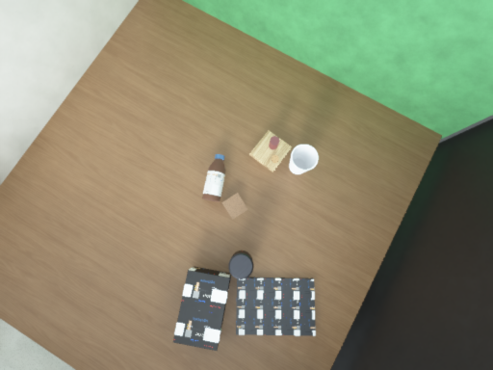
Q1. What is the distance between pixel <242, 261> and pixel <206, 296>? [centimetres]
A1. 14

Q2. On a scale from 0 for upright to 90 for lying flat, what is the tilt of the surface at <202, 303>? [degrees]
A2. 90

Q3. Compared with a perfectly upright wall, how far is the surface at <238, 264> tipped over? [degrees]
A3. 90

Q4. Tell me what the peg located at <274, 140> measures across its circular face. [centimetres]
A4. 3

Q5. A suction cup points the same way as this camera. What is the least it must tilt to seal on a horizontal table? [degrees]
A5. 10

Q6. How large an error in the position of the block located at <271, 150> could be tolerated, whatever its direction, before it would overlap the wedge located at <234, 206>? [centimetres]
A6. 12

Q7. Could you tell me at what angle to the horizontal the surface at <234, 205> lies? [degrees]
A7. 27

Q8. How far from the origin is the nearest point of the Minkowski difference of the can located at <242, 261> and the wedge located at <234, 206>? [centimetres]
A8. 10

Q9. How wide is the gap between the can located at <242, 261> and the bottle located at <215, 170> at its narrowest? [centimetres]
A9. 16

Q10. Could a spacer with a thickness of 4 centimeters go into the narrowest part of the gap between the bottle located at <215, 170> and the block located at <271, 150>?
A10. yes

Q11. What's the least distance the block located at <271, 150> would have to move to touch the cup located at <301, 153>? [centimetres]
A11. 2

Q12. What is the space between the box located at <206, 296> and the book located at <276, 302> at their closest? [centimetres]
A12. 2

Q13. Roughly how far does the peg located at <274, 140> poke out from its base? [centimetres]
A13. 5

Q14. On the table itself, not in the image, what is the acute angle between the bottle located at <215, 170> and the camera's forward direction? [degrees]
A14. 9

